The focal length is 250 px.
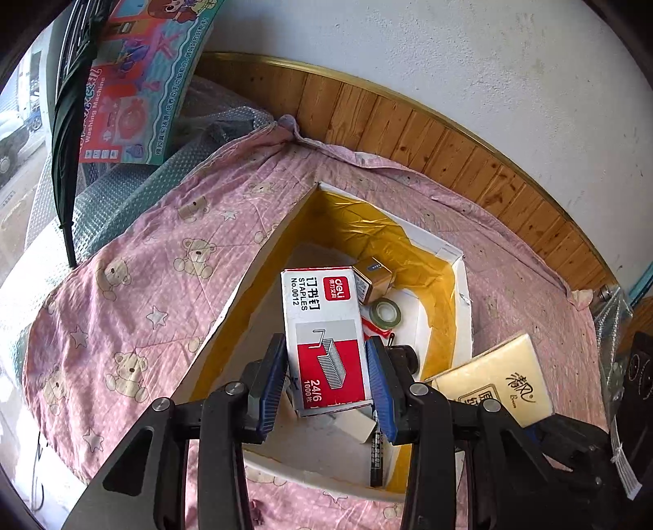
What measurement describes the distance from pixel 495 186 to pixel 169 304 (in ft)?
2.57

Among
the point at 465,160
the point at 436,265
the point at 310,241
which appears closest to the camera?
the point at 436,265

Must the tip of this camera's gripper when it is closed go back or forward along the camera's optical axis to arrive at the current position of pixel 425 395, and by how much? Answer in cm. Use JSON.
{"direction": "back", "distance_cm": 5.7}

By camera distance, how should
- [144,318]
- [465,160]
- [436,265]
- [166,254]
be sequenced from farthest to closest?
1. [465,160]
2. [436,265]
3. [166,254]
4. [144,318]

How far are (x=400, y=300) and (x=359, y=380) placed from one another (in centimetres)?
29.9

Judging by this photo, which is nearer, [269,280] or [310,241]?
[269,280]

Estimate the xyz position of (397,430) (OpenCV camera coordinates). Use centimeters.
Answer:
(2.2, 4.7, 6.4)

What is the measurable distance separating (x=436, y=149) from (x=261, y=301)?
0.57 meters

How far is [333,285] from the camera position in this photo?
0.415 ft

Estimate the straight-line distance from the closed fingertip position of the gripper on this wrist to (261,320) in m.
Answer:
0.19

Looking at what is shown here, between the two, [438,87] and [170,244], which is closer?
[170,244]

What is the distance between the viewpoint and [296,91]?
1.713ft

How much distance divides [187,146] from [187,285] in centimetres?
34.5

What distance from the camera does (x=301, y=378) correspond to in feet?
0.34

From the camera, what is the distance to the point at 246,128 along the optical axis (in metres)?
0.47

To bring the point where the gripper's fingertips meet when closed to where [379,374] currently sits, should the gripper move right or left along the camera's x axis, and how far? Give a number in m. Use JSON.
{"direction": "right", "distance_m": 0.021}

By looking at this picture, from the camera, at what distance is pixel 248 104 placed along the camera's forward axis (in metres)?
0.50

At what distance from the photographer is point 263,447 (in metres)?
0.22

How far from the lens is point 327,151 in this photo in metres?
0.60

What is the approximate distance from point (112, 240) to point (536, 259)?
110.6cm

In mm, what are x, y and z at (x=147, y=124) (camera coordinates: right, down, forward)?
(-379, -323, 357)

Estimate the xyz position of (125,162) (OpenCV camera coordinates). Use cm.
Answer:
(-43.8, -24.8, 37.1)

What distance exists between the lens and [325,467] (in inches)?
8.58

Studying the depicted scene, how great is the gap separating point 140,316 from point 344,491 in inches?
11.56

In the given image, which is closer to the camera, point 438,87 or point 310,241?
point 310,241

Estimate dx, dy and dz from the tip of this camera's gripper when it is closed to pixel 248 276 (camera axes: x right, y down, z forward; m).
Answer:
(-0.067, -0.035, 0.080)

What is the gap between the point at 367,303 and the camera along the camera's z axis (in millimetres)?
354
